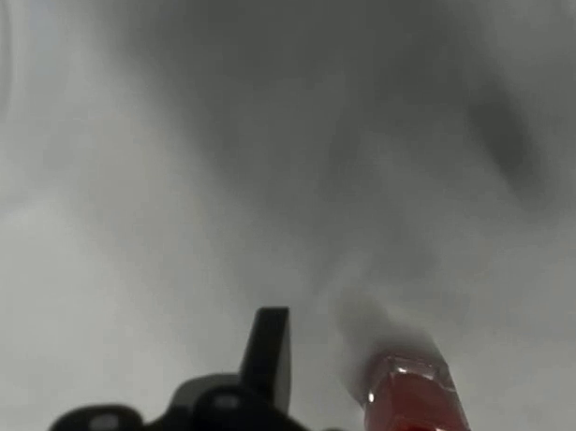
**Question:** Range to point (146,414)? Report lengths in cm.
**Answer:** 25.7 centimeters

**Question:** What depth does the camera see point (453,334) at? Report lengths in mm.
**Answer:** 243 millimeters

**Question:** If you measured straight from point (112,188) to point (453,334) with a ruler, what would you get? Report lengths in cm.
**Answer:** 12.9 centimeters

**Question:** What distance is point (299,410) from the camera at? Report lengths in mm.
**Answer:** 254 millimeters

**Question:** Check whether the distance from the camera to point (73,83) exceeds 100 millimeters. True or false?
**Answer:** true

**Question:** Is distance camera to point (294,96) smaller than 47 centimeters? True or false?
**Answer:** true

